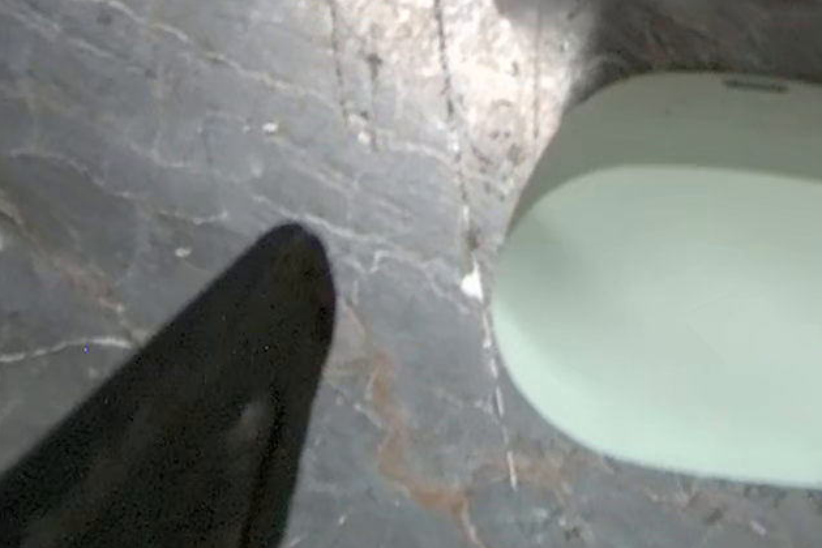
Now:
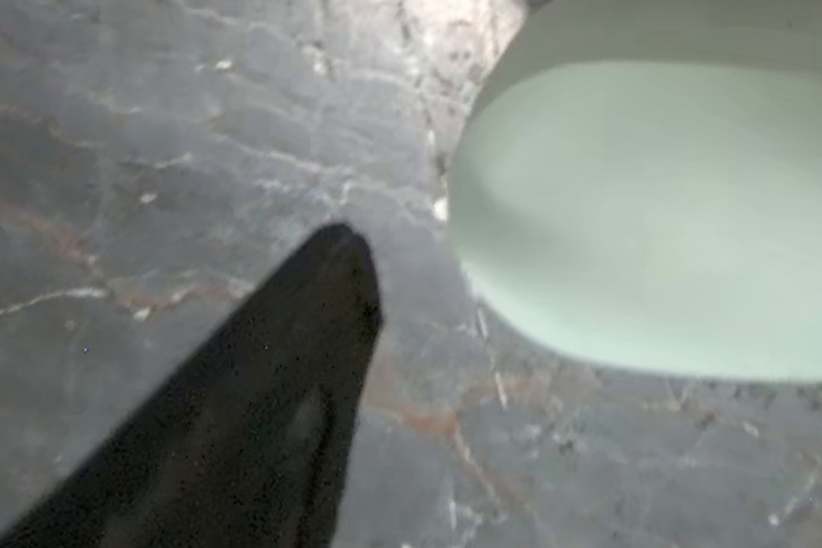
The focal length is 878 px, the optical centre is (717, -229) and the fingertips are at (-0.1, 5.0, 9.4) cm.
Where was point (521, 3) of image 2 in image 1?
[564, 88]
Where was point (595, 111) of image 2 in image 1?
[638, 203]
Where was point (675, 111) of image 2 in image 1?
[715, 208]
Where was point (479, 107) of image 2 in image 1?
[525, 191]
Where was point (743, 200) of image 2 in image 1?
[776, 302]
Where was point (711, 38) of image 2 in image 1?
[752, 138]
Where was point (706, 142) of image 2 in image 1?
[742, 240]
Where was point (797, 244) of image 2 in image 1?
out of view
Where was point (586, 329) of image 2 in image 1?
[609, 416]
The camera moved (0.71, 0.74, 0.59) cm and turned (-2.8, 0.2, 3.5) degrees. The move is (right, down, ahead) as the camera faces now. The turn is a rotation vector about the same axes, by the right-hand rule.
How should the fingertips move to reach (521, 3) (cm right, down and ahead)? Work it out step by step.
Match in image 1: (564, 88)
Lens distortion: small
Without the rotation = (564, 88) rotated by (2.8, -0.2, -3.5) degrees = (581, 49)
Shift in x = 581 - 521 = 60 px
Pixels from centre = 581 - 717 = -136 px
Depth = (focal length * move right - pixels from centre * move ahead) / shift = (878 * 0.71 - (-136) * 0.59) / 60 = (623.38 - (-80.24)) / 60 = 703.62 / 60 = 11.7 cm
Right of the camera ≈ -2.6 cm
Down from the camera ≈ 2.9 cm
From the fingertips = (right, down, depth) - fingertips = (-2.6, 2.9, 11.7) - (-0.1, 5.0, 9.4) = (-2.5, -2.1, 2.3) cm
Between the fingers? no
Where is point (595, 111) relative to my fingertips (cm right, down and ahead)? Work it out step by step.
Match in image 1: (638, 203)
Lens distortion: small
Without the rotation = (638, 203) rotated by (2.8, -0.2, -3.5) degrees = (661, 155)
Shift in x = 661 - 595 = 66 px
Pixels from centre = 661 - 717 = -56 px
Depth = (focal length * move right - pixels from centre * move ahead) / shift = (878 * 0.71 - (-56) * 0.59) / 66 = (623.38 - (-33.04)) / 66 = 656.42 / 66 = 9.9 cm
Right of the camera ≈ -1.4 cm
Down from the camera ≈ 3.6 cm
From the fingertips = (right, down, depth) - fingertips = (-1.4, 3.6, 9.9) - (-0.1, 5.0, 9.4) = (-1.3, -1.4, 0.5) cm
Between the fingers? maybe
